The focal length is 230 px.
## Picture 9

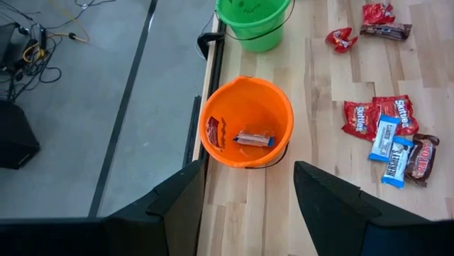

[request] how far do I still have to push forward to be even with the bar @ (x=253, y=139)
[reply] Estimated 36.9 centimeters.
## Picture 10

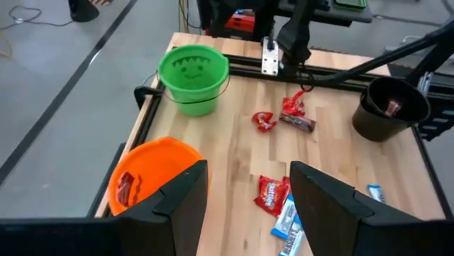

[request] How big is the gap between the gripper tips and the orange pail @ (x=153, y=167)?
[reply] Approximately 40.2 centimeters.
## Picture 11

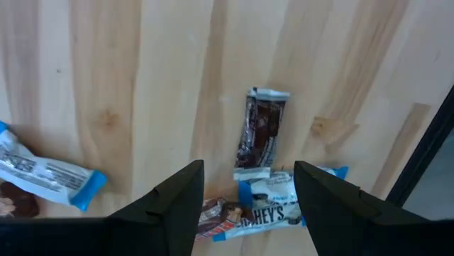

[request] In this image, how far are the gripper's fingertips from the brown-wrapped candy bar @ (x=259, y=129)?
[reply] About 6.3 centimeters from the brown-wrapped candy bar @ (x=259, y=129).
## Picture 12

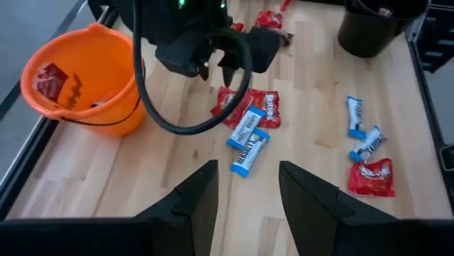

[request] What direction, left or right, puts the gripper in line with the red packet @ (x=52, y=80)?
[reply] Left, no doubt.
